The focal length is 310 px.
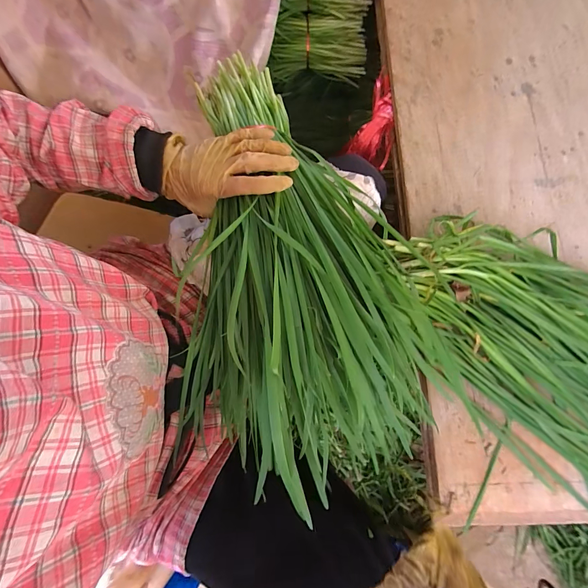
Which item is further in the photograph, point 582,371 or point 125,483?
point 582,371

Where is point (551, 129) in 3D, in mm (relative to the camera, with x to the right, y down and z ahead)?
(379, -243, 456)

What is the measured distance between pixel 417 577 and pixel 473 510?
209 mm

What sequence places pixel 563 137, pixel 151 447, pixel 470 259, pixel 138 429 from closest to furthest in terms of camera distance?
pixel 138 429 → pixel 151 447 → pixel 470 259 → pixel 563 137

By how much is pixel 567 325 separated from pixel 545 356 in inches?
1.72

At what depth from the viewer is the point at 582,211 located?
428 mm

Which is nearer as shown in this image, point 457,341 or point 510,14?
point 457,341

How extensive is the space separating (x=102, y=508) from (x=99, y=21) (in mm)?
720

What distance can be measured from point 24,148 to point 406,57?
1.723 feet

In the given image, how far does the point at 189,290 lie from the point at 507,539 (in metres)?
0.86

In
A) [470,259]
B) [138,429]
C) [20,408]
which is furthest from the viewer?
[470,259]

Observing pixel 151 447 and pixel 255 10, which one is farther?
pixel 255 10

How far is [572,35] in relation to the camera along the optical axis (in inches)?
19.55

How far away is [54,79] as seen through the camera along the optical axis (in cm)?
56.1

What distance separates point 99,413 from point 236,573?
0.27 m

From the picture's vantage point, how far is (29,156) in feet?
1.05

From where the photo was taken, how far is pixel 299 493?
0.26 m

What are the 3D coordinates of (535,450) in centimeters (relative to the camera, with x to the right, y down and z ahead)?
(28.1, 18.2, 36.0)

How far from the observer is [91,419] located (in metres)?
0.23

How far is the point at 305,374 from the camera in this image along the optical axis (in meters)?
0.28

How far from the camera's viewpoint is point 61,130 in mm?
317

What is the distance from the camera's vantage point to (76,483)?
0.19 m

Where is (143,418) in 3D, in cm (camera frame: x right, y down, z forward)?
(-13.2, 10.9, 27.1)
